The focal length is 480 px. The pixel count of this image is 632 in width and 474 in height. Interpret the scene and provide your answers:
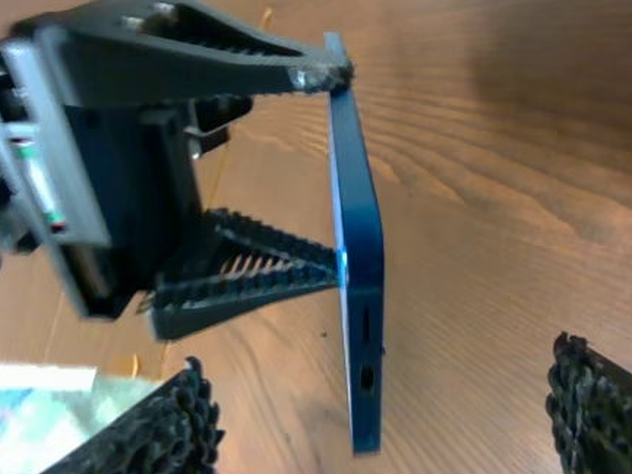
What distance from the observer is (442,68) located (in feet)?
1.163

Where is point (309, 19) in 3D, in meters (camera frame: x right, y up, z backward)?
(-0.008, 0.292, -0.633)

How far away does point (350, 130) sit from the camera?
4.66 inches

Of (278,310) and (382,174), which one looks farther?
(278,310)

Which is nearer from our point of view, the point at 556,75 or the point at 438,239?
the point at 556,75

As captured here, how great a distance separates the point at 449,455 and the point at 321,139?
346mm

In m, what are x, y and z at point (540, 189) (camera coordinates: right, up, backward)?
(0.125, 0.026, -0.252)

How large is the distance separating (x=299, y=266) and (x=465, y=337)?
0.138 metres

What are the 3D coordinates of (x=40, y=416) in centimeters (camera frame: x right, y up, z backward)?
(-45.9, -30.0, -85.0)

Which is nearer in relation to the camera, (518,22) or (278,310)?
(518,22)

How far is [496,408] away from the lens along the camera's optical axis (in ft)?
0.817

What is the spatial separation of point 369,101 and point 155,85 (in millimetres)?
336

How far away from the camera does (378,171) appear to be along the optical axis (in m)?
0.402

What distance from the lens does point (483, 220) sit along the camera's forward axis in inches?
11.23

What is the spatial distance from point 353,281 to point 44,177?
10.7 cm

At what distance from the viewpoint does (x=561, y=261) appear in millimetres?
233

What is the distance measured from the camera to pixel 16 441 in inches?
33.35

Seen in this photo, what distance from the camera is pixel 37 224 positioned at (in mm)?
157

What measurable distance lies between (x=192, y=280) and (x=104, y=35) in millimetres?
97

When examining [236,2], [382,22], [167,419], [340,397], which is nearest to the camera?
[167,419]

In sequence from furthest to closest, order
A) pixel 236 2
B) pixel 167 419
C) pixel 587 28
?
pixel 236 2
pixel 587 28
pixel 167 419

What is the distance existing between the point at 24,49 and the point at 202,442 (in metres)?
0.104

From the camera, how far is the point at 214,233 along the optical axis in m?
0.217
